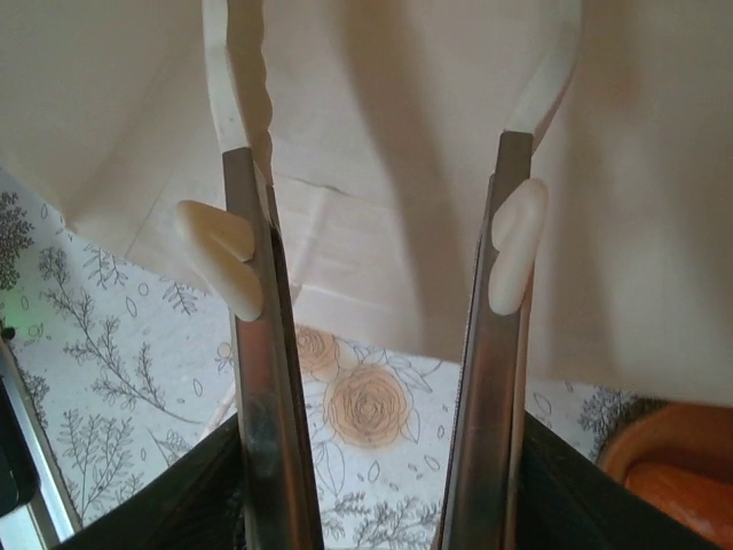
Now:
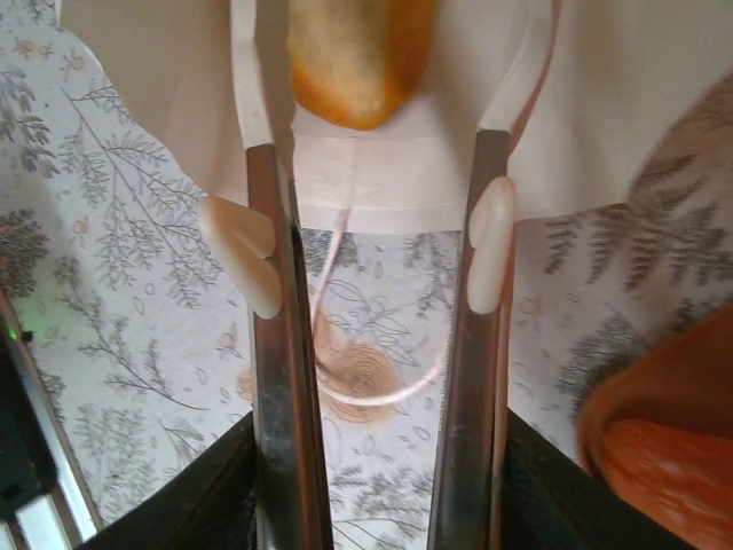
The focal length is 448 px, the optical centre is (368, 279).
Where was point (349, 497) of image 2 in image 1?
[351, 525]
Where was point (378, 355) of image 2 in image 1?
[388, 377]
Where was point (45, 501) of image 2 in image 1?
[24, 511]
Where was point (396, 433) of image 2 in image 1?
[404, 461]
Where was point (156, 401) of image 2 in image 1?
[147, 411]
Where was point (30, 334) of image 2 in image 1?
[11, 330]
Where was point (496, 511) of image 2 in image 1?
on the gripper
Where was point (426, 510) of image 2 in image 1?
[431, 543]
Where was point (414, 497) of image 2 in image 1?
[419, 530]
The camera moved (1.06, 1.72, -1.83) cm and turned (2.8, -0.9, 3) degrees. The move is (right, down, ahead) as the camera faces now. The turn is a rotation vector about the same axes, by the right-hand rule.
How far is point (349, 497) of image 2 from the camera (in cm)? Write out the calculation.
Same point in image 1: (351, 525)
Lens distortion: small
Without the rotation = (351, 525) rotated by (-2.8, 0.9, -3) degrees = (372, 555)
Parallax in y = 555 - 497 = 58 px
Pixels from centre = 555 - 279 = 276 px
Depth = (focal length * move down - pixels from centre * move ahead) / parallax = (448 * 1.72 - 276 * (-1.83)) / 58 = (770.56 - (-505.08)) / 58 = 1275.64 / 58 = 22.0 cm
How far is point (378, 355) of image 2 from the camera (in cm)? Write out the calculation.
Same point in image 1: (388, 377)
Lens distortion: small
Without the rotation = (388, 377) rotated by (-2.8, 0.9, -3) degrees = (401, 399)
Parallax in y = 399 - 355 = 44 px
Pixels from centre = 399 - 279 = 120 px
Depth = (focal length * move down - pixels from centre * move ahead) / parallax = (448 * 1.72 - 120 * (-1.83)) / 44 = (770.56 - (-219.6)) / 44 = 990.16 / 44 = 22.5 cm
